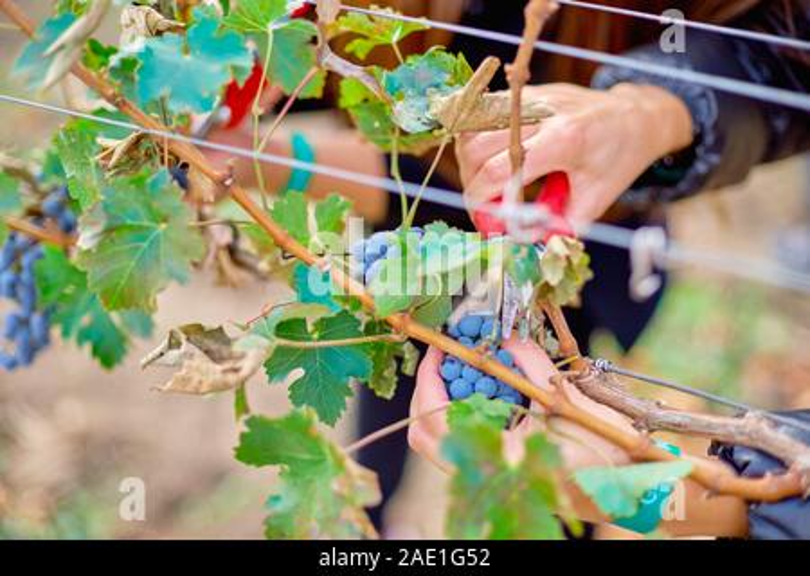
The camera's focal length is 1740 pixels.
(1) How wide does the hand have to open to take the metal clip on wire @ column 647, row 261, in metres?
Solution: About 0.02 m, judging by the image.
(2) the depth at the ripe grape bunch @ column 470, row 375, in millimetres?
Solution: It's about 1288 mm away.
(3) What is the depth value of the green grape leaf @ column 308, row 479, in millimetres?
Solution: Around 1198 mm.
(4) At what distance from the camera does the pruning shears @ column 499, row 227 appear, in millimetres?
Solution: Somewhere near 1340 mm.
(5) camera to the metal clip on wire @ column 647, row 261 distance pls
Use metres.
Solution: It's about 1.30 m away.
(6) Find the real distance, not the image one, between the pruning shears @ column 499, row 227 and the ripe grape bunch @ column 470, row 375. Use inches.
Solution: My estimate is 5 in.
